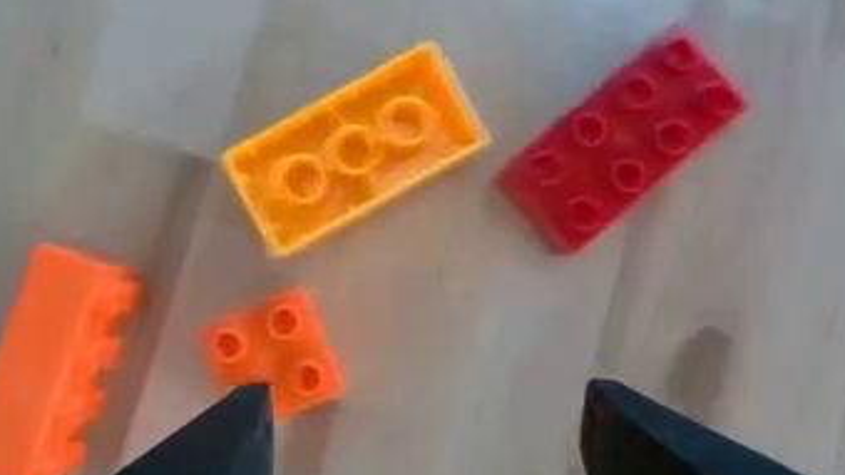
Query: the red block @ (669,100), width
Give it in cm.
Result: Roughly 2.9 cm
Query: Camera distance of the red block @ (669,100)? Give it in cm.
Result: Roughly 21.7 cm
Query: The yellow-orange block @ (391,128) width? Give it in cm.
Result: Roughly 3.2 cm
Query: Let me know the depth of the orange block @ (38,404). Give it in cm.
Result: Roughly 20.3 cm
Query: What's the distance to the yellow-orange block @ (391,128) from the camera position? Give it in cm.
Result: Roughly 21.8 cm
